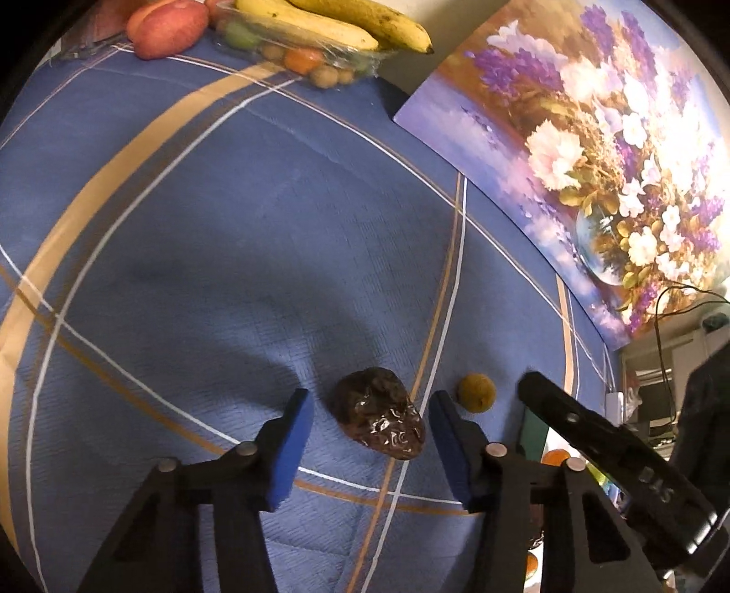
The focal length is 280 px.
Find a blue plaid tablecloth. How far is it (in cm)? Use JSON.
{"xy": [191, 255], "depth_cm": 11.2}
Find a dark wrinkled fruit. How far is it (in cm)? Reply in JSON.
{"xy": [381, 420], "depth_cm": 11.3}
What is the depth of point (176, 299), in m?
0.105
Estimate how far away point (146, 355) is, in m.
0.092
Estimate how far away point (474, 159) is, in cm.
23.7
